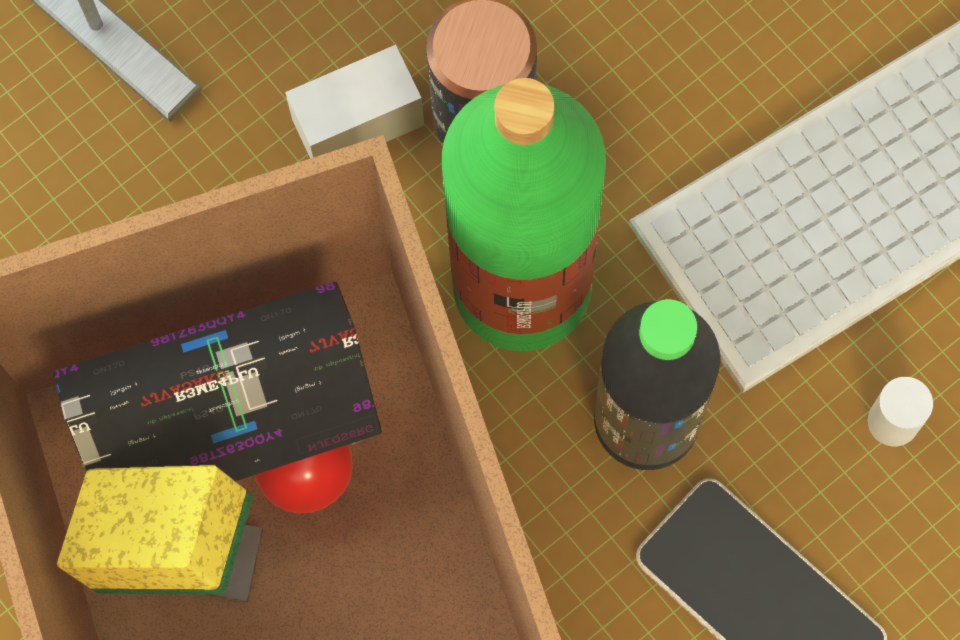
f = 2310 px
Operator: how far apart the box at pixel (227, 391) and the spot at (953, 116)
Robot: approx. 50 centimeters
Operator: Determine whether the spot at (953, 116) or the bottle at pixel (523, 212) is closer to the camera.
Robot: the bottle at pixel (523, 212)
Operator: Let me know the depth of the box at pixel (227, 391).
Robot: approx. 130 centimeters
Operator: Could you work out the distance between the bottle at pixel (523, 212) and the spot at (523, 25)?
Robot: approx. 20 centimeters
